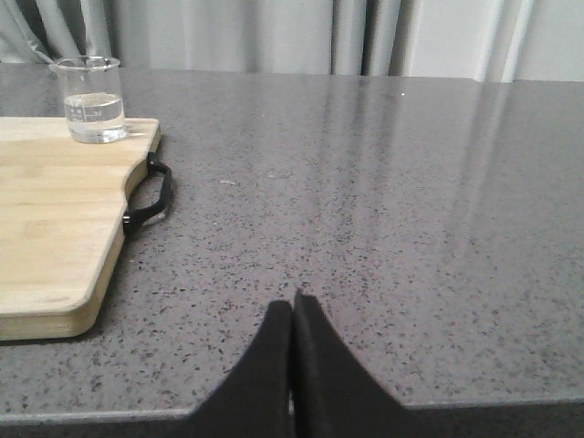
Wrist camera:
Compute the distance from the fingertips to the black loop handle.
approx. 18.8 cm
